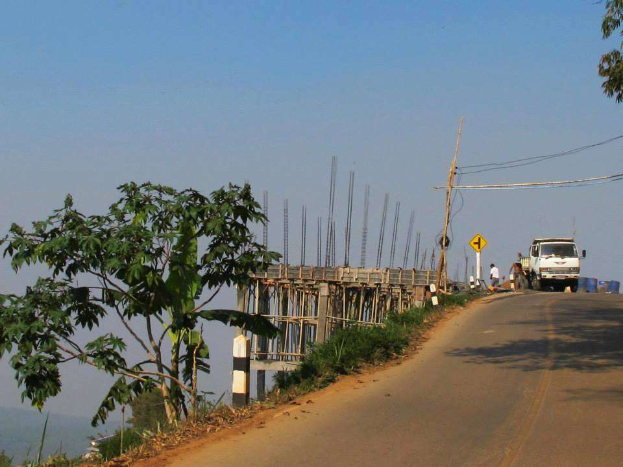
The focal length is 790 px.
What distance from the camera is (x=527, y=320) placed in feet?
62.2

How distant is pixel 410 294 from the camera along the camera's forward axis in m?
32.8

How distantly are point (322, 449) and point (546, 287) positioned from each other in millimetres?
34258

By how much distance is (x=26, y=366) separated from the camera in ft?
26.8

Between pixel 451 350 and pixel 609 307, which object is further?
pixel 609 307

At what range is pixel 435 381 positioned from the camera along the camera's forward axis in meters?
11.1

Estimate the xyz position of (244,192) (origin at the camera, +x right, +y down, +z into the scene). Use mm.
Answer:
(-845, -510, 9969)

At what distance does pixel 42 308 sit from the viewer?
8578 mm

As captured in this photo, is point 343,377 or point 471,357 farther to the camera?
point 471,357

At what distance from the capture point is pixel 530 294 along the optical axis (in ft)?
99.5

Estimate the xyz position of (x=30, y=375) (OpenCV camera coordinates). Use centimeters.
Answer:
(-291, 147, 820)

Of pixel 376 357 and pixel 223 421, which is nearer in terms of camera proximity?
pixel 223 421

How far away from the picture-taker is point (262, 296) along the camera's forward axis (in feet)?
109

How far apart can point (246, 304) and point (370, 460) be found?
22406mm

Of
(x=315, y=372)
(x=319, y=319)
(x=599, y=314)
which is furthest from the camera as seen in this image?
(x=319, y=319)

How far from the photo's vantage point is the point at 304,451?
720 centimetres

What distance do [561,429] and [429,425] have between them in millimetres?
1333

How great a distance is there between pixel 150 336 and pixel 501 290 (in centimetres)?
2641

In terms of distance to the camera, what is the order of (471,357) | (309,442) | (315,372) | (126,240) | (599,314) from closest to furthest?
(309,442) → (126,240) → (315,372) → (471,357) → (599,314)

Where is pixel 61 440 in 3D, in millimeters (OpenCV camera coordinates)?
(-2867, 2375, 9102)

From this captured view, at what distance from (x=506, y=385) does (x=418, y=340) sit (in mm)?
4636

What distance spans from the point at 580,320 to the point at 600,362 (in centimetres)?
655

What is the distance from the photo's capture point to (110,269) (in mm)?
9359
